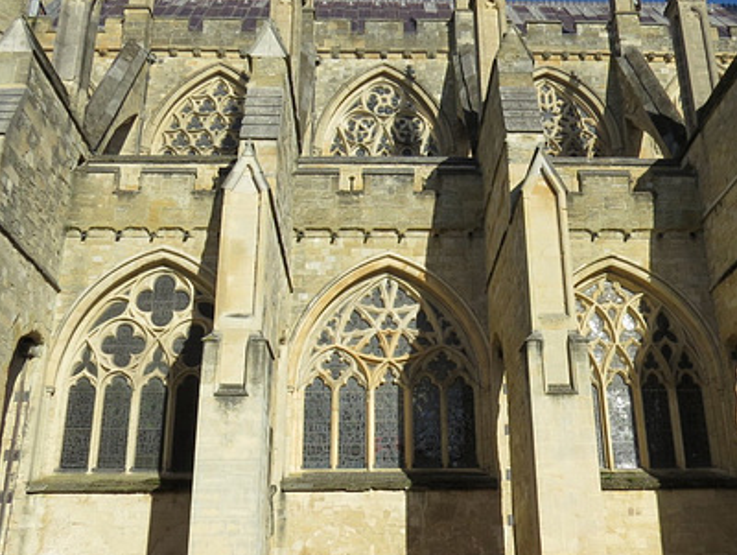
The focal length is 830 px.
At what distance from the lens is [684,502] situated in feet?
37.5

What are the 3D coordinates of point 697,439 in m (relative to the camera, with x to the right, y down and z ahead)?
(4.84, 2.38, 12.06)

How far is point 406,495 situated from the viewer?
11.6m

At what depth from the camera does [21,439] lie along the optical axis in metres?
11.5

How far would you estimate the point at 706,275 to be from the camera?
12.7 meters

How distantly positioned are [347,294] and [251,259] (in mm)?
2799

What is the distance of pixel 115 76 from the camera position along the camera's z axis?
16.5 meters

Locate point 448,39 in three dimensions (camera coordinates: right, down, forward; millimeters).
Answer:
(1869, -5526, 19233)

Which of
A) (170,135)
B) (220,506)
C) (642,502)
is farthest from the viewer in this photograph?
(170,135)

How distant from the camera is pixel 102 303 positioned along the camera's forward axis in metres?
12.7

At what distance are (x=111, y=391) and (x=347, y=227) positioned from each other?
4.31m

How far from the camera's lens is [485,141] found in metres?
13.5

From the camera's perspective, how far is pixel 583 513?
914cm

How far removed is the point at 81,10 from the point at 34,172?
17.9 feet

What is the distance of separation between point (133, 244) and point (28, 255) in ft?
5.64

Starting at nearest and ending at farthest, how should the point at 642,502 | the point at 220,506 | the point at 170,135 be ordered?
the point at 220,506 → the point at 642,502 → the point at 170,135

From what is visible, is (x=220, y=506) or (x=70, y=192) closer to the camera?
(x=220, y=506)

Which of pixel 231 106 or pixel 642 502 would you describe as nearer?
pixel 642 502

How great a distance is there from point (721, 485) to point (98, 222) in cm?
990

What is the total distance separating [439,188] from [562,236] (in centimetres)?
338

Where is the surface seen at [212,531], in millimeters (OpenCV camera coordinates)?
(-1724, 2823, 9307)

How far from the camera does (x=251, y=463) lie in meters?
9.60

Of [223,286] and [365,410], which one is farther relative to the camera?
[365,410]
